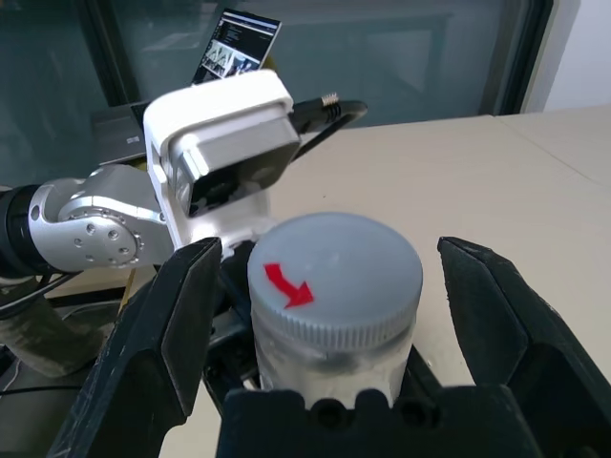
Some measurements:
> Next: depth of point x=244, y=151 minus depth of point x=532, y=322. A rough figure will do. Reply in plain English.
by 5 cm
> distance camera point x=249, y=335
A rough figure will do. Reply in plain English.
14 cm or so.
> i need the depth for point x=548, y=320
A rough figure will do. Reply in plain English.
Approximately 8 cm.
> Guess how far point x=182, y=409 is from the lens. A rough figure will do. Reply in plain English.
It's roughly 8 cm from the lens.
